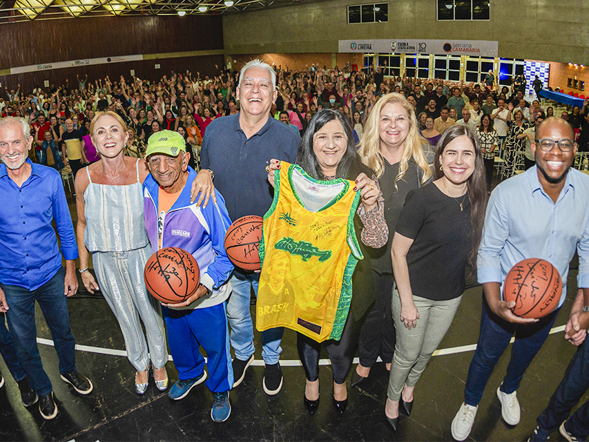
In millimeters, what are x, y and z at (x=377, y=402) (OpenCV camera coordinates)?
(649, 1431, 3960)

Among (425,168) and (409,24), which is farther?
(409,24)

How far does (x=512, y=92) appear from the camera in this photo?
19.3 m

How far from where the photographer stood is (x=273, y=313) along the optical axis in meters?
3.25

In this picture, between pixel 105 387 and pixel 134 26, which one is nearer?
pixel 105 387

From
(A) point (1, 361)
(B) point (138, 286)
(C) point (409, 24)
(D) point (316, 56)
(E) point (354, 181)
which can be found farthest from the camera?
(D) point (316, 56)

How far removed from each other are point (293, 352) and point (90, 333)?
2162 mm

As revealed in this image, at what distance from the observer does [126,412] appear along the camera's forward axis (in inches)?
152

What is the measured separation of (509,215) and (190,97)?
17.9m

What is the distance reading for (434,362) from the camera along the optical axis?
445 cm

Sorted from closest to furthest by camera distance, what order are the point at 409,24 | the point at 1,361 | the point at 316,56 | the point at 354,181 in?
the point at 354,181 < the point at 1,361 < the point at 409,24 < the point at 316,56

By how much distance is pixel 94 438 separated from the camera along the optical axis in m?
3.60

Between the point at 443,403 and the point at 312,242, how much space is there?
1.90 metres

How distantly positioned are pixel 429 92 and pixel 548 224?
15.6 meters

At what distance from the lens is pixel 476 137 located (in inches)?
124

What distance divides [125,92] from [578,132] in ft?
59.3

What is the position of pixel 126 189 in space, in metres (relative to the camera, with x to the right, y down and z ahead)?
(-1.20, -0.22, 3.44)

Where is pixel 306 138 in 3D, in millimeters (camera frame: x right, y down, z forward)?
(78, -545, 3284)

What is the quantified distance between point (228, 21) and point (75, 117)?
27.1m

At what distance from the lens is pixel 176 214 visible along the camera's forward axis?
10.5 feet

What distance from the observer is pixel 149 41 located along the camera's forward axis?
3403cm

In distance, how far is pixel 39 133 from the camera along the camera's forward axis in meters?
12.4

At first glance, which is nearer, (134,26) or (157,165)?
(157,165)
